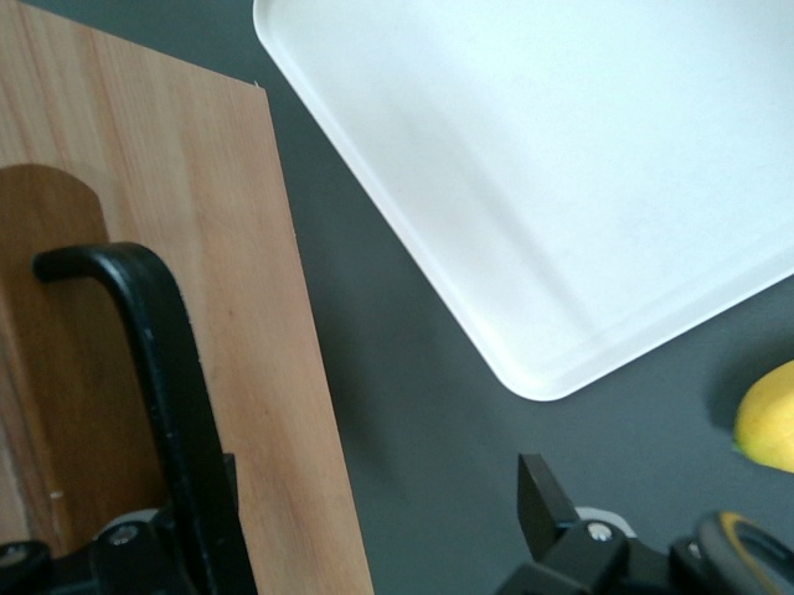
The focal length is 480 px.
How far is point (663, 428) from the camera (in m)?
0.32
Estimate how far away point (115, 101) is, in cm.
15.5
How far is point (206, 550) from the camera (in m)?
0.11
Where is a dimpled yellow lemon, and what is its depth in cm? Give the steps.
Position in the image: (764, 415)
Opposite edges: (764, 376), (764, 464)
Size in pixels = 464 - 376 = 88 px
Physical size ≈ 4.9 cm
Depth = focal length · physical size / size in pixels = 480 · 4.9 / 88 = 26.7 cm
